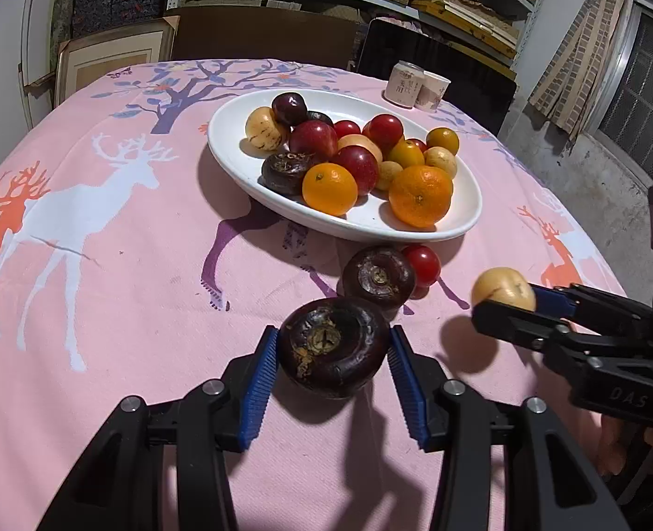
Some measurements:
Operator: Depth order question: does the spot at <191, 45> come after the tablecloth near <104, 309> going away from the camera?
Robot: Yes
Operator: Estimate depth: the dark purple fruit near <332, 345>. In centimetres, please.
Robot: Roughly 10.6 centimetres
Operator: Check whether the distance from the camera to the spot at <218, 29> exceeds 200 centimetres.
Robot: No
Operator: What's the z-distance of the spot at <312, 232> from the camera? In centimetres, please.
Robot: Roughly 19.3 centimetres
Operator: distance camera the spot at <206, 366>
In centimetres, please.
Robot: Roughly 12.1 centimetres
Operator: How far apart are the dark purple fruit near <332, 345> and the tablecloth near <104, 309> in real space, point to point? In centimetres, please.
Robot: Roughly 12.3 centimetres
